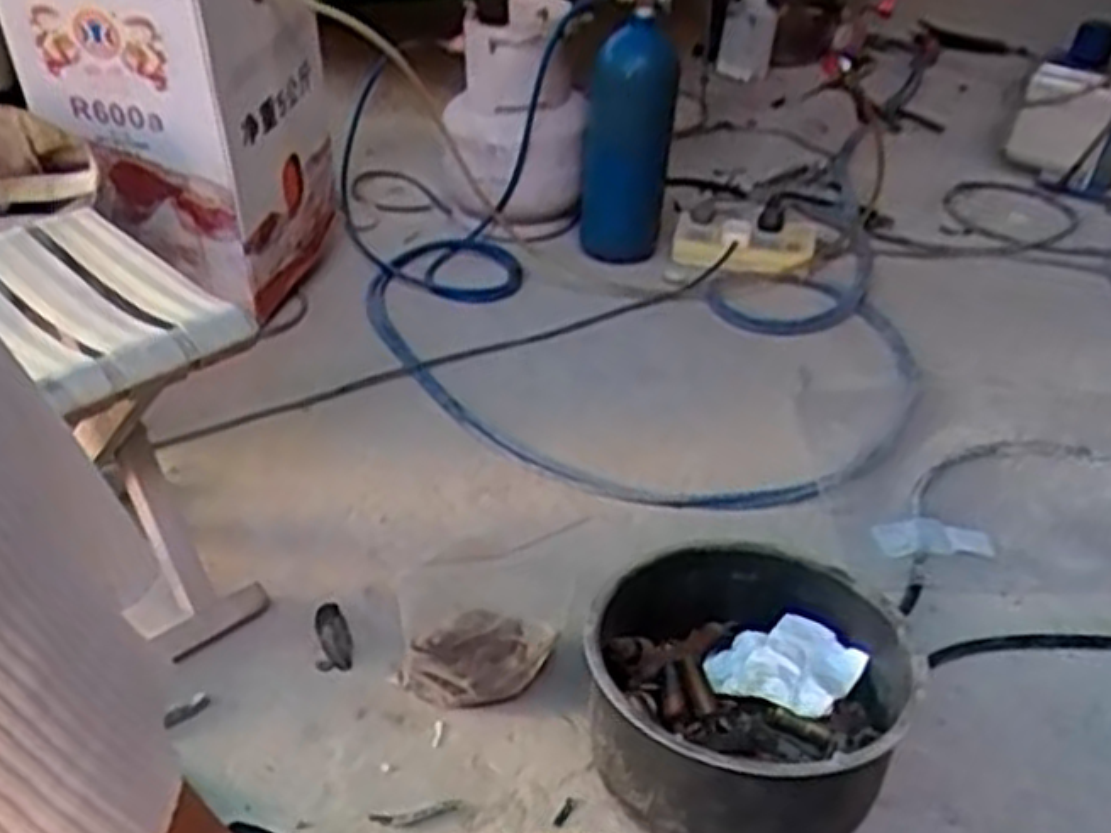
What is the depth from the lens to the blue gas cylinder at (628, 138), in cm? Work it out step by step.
Edge pixels: (643, 15), (609, 264)
Actual size parallel to the image plane ≈ 31.1 cm
Size in the image = √((643 - 609)² + (264 - 15)²) = 251 px
Focal length ≈ 1130 px
Depth = focal length · actual size / size in the image = 1130 · 31.1 / 251 = 140.0 cm
